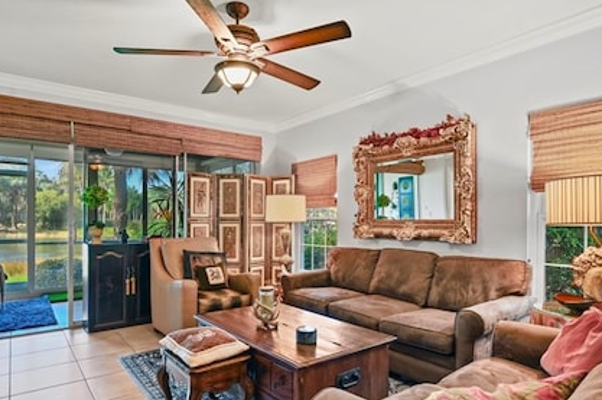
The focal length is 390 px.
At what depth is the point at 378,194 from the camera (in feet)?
14.2

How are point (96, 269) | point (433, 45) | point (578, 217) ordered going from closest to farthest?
point (578, 217), point (433, 45), point (96, 269)

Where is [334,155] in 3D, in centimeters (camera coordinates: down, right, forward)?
(-53, 40, 491)

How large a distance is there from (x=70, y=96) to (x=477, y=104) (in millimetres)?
4099

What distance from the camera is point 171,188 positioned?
198 inches

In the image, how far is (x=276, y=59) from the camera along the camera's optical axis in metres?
3.60

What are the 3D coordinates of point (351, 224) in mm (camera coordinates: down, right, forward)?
(310, 587, 4638)

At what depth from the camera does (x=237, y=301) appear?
3.89 metres

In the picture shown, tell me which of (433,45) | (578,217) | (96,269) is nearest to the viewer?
(578,217)

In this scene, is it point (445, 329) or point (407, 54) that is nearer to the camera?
point (445, 329)

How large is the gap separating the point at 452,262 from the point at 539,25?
190 cm

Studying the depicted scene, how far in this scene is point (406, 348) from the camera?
282 centimetres

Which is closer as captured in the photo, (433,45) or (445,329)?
(445,329)

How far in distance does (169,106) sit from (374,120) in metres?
2.49

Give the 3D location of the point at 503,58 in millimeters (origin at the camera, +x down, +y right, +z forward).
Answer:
(-1145, 1651, 3390)

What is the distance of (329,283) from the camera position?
4296mm

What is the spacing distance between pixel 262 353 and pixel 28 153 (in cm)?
578

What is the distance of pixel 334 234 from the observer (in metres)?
4.92

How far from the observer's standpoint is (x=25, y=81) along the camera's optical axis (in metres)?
3.91

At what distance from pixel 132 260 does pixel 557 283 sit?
408 cm

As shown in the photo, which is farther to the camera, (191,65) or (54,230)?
(54,230)

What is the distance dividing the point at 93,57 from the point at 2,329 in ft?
10.0

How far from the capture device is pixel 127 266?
4.22m
